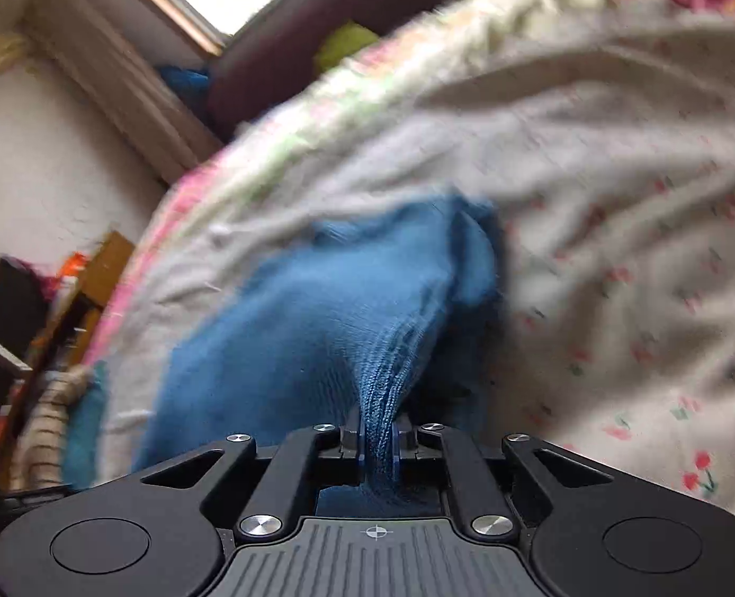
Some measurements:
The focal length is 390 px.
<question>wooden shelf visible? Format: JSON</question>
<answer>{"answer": true}</answer>
